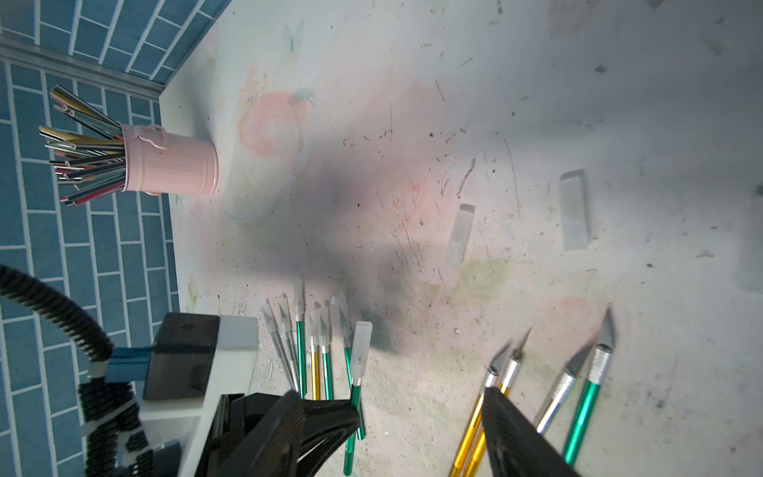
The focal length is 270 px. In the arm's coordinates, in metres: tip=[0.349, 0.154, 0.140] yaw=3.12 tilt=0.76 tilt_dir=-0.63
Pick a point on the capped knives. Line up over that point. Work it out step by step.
Capped knives: at (300, 351)
Where the gripper would land: (496, 313)
Error right in the picture ≈ -0.232 m
Error up in the picture ≈ -0.086 m
Picture right, in the arm's axes = (cos(yaw), sin(yaw)) = (cos(3.12), sin(3.12)) = (-1.000, 0.022)
Picture up, in the arm's axes = (-sin(yaw), cos(yaw)) = (-0.022, -1.000)
Move = error right × picture right + error up × picture up = -0.232 × (-1.000, 0.022) + (-0.086) × (-0.022, -1.000) = (0.234, 0.081) m
New position = tip + move = (0.349, 0.154) + (0.234, 0.081) = (0.583, 0.235) m
Distance to move = √(0.234² + 0.081²) = 0.248 m
Lined up already (within 0.02 m)? 0.248 ≥ 0.02, so no
